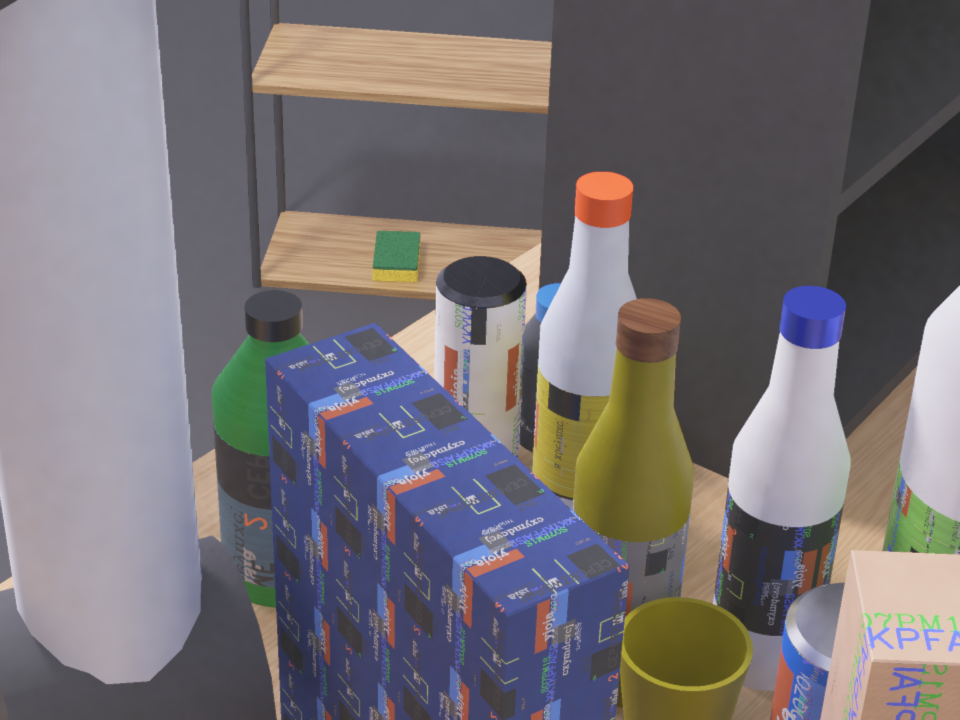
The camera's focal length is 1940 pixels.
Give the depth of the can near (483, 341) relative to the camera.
112 cm
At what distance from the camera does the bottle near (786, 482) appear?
97 cm
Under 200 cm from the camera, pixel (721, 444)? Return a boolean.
True
